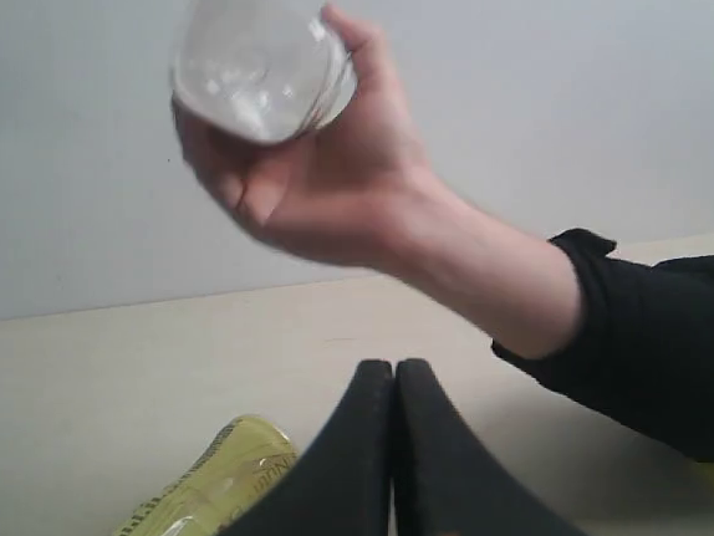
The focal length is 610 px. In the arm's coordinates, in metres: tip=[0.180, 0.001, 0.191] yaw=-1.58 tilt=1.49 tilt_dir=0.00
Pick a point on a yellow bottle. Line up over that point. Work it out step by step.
Yellow bottle: at (219, 490)
Where the gripper would land: below the image
Error right in the image ≈ -0.118 m
Error up in the image ≈ 0.158 m
Image right, in the arm's axes = (cos(yaw), sin(yaw)) = (cos(-1.58), sin(-1.58)) = (-0.009, -1.000)
Image up, in the arm's axes = (-sin(yaw), cos(yaw)) = (1.000, -0.009)
Move = error right * image right + error up * image up = -0.118 * (-0.009, -1.000) + 0.158 * (1.000, -0.009) = (0.159, 0.117) m
Target = tip + move = (0.180, 0.001) + (0.159, 0.117) = (0.339, 0.118) m
Length of the move = sqrt(0.159^2 + 0.117^2) = 0.197 m
Lined up already (within 0.02 m)? 0.197 >= 0.02, so no
